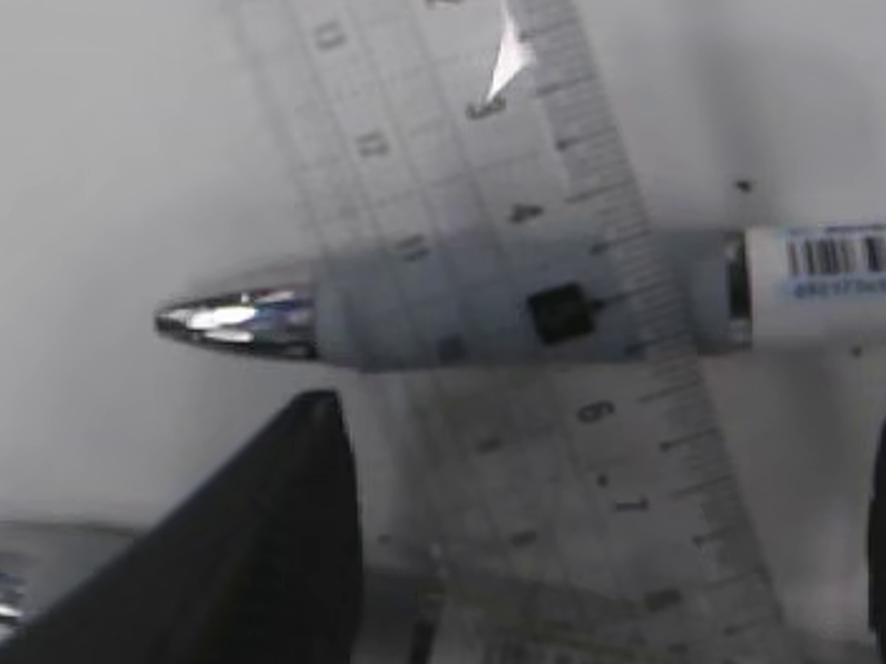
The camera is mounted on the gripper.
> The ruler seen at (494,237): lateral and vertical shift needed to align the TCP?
Translate 1.0 centimetres to the left and 2.1 centimetres up.
